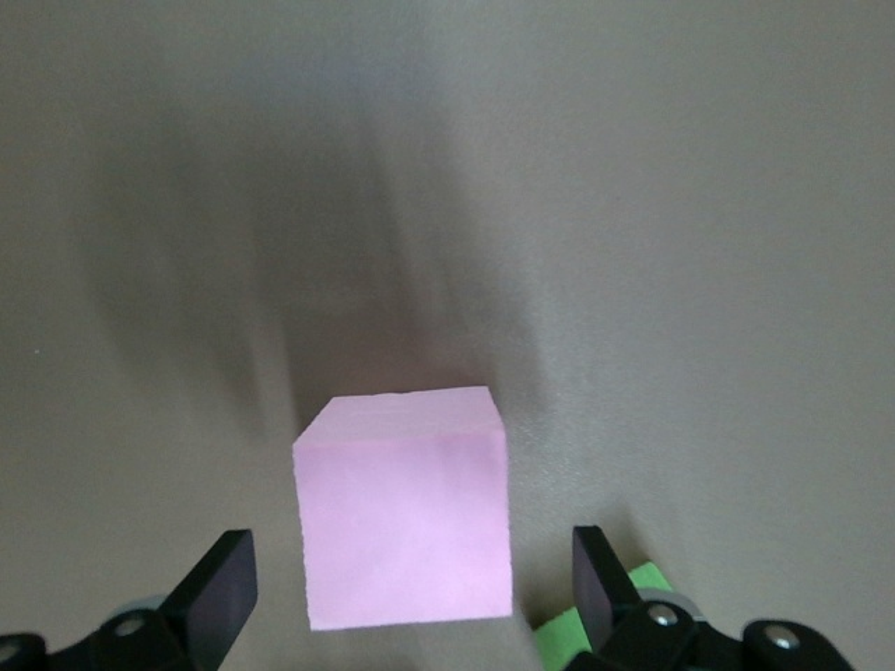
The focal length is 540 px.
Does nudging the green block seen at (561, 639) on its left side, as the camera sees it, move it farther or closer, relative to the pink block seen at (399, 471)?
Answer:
Farther.
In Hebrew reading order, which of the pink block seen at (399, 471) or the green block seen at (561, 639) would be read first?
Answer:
The green block.
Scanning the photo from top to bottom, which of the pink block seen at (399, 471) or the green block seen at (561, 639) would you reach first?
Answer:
The pink block.
